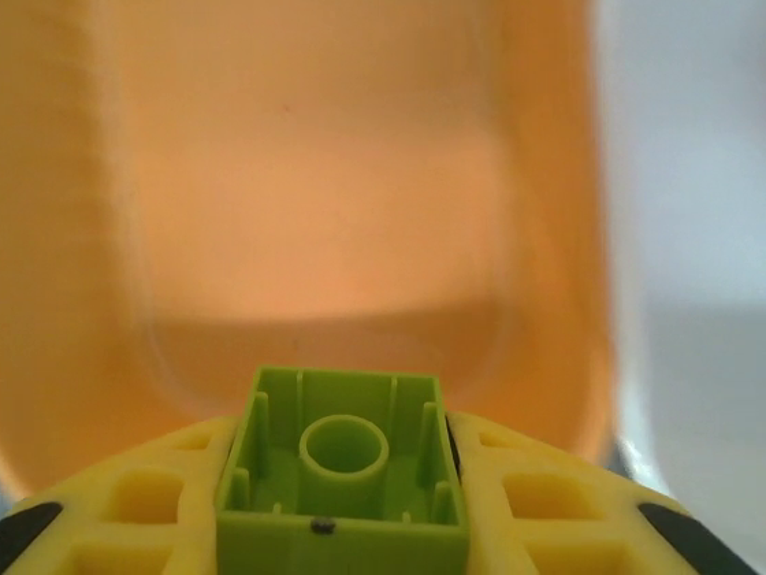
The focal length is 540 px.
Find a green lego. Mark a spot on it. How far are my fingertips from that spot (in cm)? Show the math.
Where the fingertips would meet: at (348, 443), depth ≈ 9.3 cm
Green lego: at (338, 485), depth ≈ 7.6 cm
Forward = object depth - fingertip depth = 7.6 - 9.3 = -1.7 cm
Right of the fingertips ≈ -0.1 cm
Down from the fingertips ≈ 0.0 cm
Straight-line distance = √(forward² + right² + down²) = √((-1.7)² + (-0.1)² + 0.0²) = 1.7 cm
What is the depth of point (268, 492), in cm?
7.8
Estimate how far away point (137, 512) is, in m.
0.067
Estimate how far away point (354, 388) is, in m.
0.090
